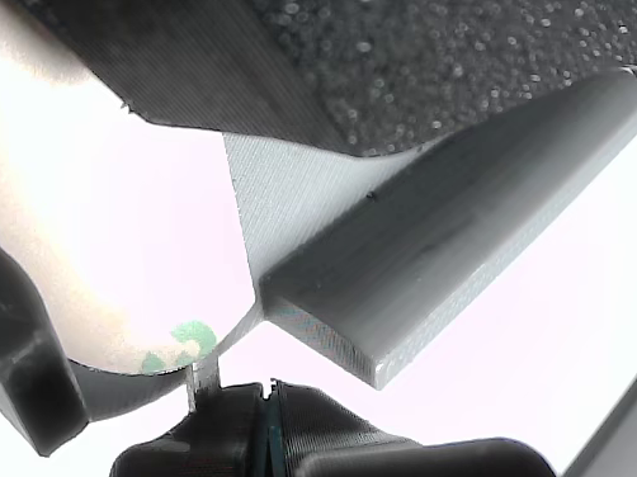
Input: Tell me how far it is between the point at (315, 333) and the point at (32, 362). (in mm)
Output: It comes to 59 millimetres.
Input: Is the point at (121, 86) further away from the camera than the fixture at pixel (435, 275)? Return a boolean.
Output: false
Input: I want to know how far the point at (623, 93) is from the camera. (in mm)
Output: Around 157 millimetres.
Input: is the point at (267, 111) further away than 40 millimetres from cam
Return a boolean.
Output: true
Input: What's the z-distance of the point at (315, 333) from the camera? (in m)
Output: Estimated at 0.119 metres.
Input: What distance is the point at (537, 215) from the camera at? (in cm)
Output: Roughly 13.4 centimetres.
